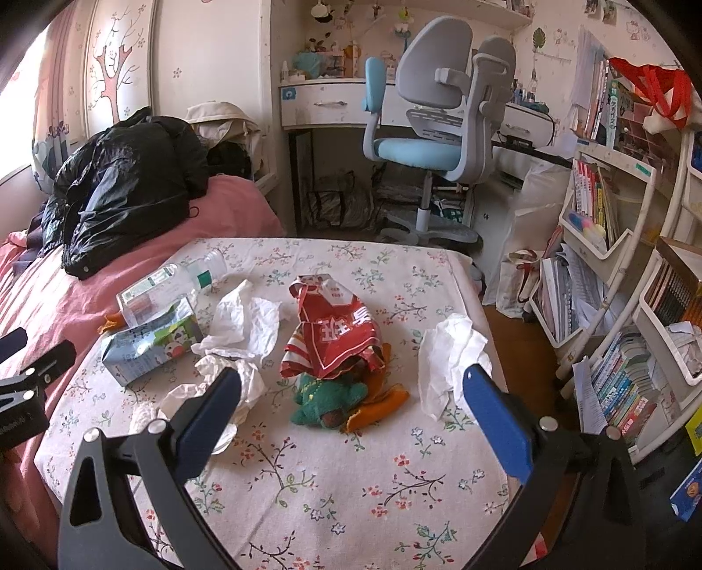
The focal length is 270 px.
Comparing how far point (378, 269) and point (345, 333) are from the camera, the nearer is point (345, 333).
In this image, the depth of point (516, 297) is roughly 0.85 m.
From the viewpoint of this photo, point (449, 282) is 0.35 m away.
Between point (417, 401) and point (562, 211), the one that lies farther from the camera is point (562, 211).
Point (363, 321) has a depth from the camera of 0.25 m.
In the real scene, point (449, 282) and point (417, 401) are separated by 0.19 m, point to point.
